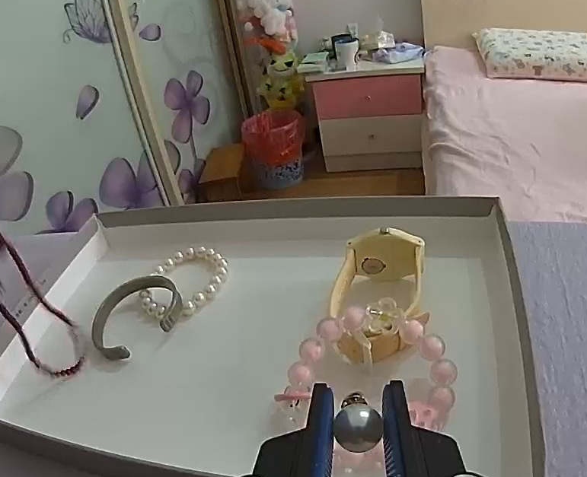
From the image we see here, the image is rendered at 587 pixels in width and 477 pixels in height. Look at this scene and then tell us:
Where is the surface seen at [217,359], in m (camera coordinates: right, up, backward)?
(-0.045, -0.069, -0.265)

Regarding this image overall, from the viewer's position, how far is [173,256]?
359 mm

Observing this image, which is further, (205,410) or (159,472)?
(205,410)

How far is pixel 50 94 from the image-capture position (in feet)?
3.581

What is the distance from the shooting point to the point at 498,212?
28.9 cm

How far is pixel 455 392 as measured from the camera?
0.213m

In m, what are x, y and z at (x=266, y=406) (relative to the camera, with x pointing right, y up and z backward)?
(-0.015, -0.086, -0.231)

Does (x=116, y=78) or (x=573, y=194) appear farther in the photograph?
(x=116, y=78)

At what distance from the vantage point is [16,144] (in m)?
0.985

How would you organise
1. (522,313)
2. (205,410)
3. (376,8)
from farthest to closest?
1. (376,8)
2. (205,410)
3. (522,313)

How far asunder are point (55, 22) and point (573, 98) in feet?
5.158

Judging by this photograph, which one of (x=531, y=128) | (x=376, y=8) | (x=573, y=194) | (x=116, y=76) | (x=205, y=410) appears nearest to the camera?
(x=205, y=410)

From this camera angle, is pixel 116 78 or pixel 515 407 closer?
pixel 515 407

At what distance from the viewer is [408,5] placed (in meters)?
1.865

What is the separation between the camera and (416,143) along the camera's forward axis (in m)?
1.868

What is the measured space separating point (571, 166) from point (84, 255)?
3.358ft

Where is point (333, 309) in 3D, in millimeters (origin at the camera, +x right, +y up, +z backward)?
(21, -37, -247)

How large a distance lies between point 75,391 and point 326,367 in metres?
0.161

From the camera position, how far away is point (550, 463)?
0.555 feet

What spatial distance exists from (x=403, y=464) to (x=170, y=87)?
173.9 centimetres

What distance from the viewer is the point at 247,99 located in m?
2.263

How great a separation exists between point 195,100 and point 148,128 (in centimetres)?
37.0

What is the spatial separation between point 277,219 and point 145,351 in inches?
5.26
